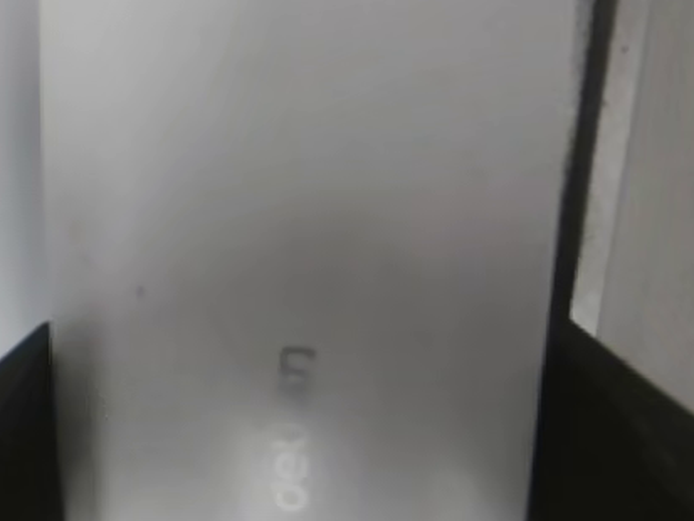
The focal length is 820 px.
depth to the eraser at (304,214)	95 mm.
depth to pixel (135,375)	100 mm.
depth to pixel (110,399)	101 mm.
